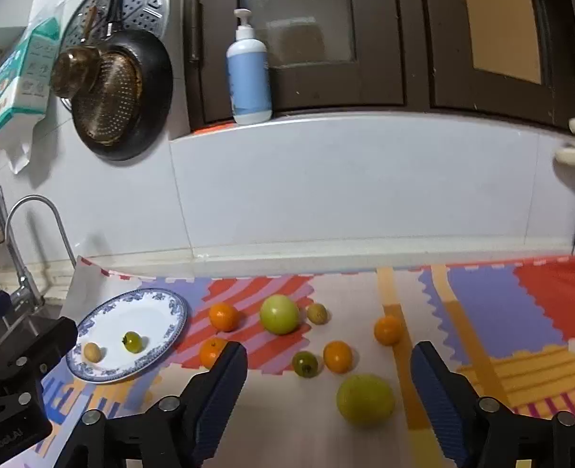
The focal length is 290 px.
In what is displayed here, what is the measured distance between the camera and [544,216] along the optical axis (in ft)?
1.19

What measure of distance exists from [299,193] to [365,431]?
32.5 centimetres

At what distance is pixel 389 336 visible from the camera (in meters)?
0.30

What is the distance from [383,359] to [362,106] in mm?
371

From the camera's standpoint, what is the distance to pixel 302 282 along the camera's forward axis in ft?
1.46

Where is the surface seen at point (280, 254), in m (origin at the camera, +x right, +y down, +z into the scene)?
(-0.011, 0.033, 0.466)

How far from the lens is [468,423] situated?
0.05m

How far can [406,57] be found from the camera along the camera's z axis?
38.0cm

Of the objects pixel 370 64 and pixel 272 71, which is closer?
pixel 370 64

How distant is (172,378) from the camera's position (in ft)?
0.98

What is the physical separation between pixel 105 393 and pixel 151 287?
0.24 metres

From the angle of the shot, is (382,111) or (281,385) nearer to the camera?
(281,385)

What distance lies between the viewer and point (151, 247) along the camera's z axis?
1.673 ft

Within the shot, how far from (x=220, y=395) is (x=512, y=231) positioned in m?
0.51

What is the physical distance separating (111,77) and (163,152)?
161 millimetres

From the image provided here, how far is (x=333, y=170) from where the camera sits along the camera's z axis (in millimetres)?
408

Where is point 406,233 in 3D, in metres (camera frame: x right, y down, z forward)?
(0.182, -0.003, 0.427)

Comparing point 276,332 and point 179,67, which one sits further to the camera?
point 179,67

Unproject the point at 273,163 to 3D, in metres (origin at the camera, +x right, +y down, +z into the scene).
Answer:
(-0.022, -0.102, 0.418)

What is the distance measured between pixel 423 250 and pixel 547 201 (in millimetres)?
254

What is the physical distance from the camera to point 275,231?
18.10 inches
